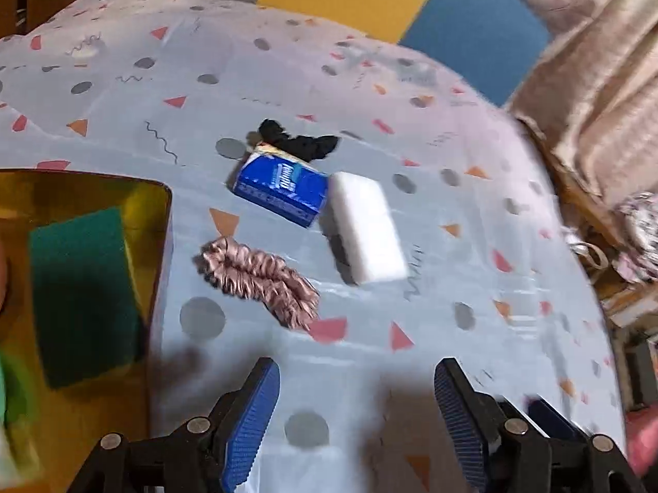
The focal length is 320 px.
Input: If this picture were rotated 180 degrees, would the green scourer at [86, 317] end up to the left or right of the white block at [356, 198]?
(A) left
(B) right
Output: B
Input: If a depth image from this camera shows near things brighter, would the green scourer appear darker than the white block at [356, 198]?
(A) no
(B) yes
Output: A
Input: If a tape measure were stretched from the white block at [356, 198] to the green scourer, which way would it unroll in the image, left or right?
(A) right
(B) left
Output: B
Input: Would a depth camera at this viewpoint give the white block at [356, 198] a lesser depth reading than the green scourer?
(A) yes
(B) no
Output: B
